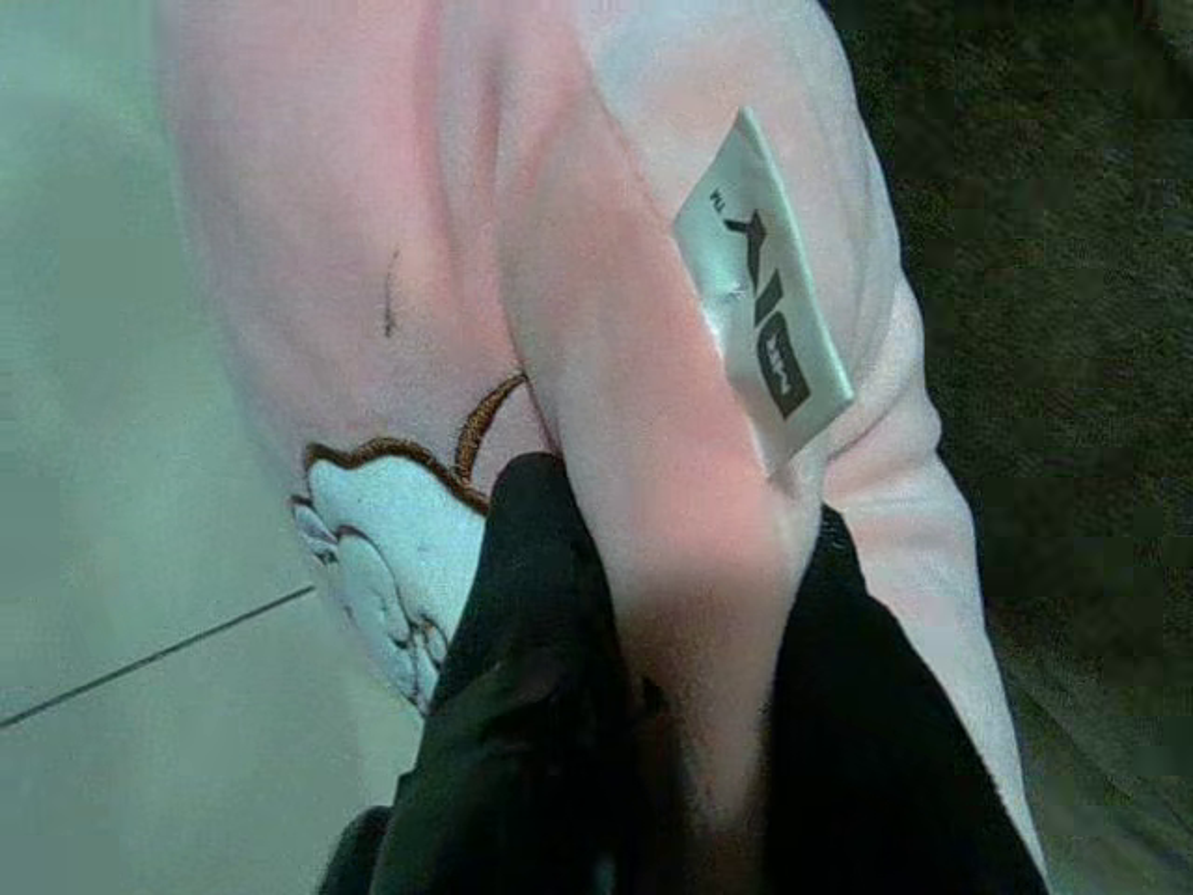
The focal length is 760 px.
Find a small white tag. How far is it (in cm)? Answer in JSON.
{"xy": [735, 228], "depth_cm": 6.3}
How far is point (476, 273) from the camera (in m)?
0.090
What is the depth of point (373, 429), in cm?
11.1
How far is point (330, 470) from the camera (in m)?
0.125
